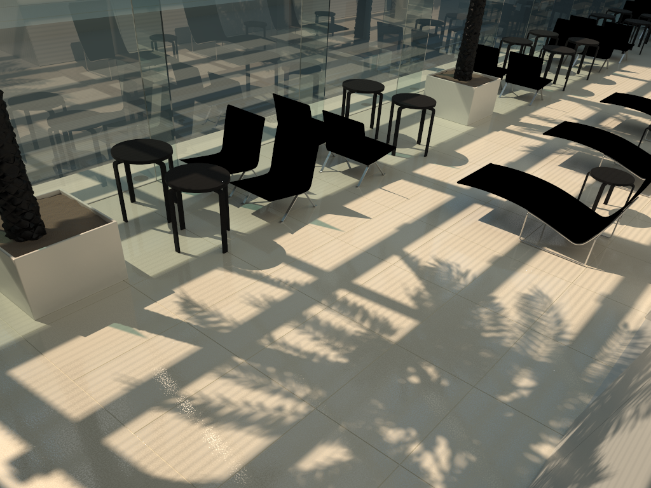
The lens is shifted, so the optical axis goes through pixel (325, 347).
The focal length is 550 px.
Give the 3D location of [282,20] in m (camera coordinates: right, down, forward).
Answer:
(-0.61, -4.65, 7.88)

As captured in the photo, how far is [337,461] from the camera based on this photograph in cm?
406

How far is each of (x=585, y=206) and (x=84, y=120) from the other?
241 inches

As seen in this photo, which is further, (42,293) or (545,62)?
(545,62)

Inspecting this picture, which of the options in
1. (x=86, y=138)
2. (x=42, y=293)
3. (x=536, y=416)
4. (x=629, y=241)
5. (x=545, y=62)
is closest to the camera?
(x=536, y=416)

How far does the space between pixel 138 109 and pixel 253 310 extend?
3321 mm

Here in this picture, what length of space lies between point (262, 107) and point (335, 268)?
12.2 feet

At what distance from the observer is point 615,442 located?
8.21ft

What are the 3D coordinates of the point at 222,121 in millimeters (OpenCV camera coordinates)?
(-1469, -3206, 7880)

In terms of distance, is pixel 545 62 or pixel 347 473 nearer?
pixel 347 473

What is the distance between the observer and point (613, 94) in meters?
10.6

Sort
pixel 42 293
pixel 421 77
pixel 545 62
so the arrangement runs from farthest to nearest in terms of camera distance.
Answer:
pixel 545 62, pixel 421 77, pixel 42 293

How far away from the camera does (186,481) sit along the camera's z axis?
3.85 meters

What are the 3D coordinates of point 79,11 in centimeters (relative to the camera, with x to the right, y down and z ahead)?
(-256, -350, 578)

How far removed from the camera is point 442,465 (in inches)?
161

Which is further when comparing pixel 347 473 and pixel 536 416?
pixel 536 416

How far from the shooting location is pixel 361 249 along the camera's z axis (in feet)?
21.1

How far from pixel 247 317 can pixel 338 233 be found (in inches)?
77.4

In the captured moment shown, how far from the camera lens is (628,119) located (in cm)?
1091

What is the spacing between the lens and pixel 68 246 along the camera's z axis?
5002 mm

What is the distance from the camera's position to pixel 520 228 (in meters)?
7.08

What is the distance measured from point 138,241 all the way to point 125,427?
9.22ft

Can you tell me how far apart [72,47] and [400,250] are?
163 inches
